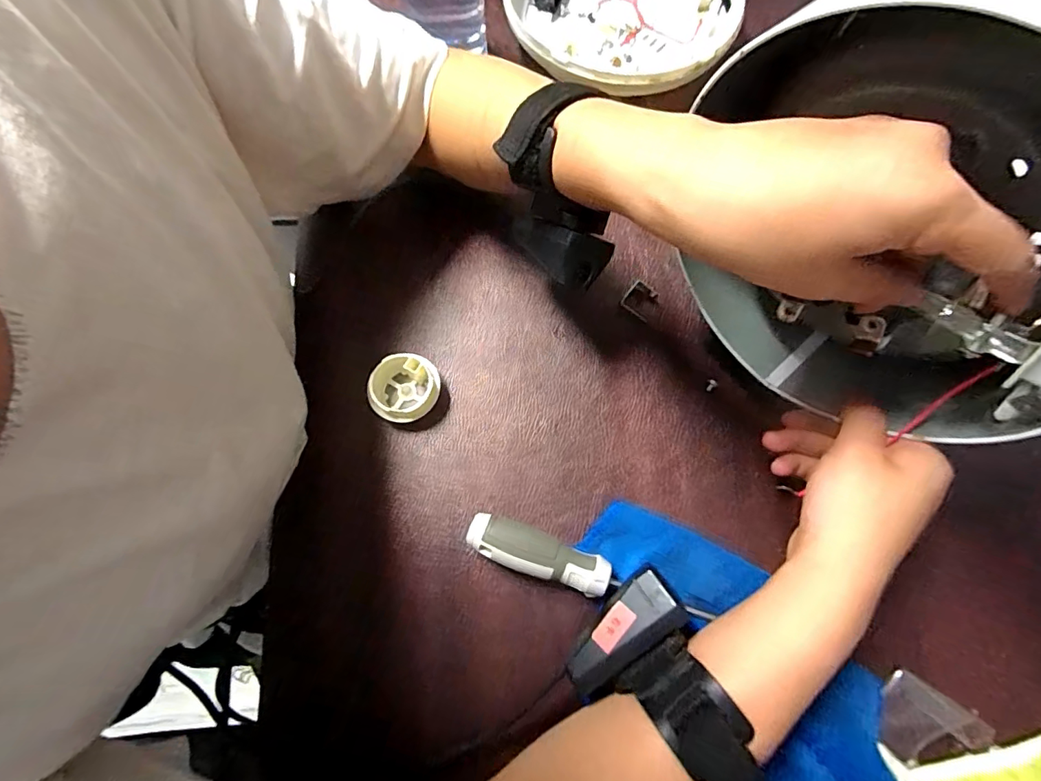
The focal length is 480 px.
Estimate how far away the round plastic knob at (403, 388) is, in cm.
32.9
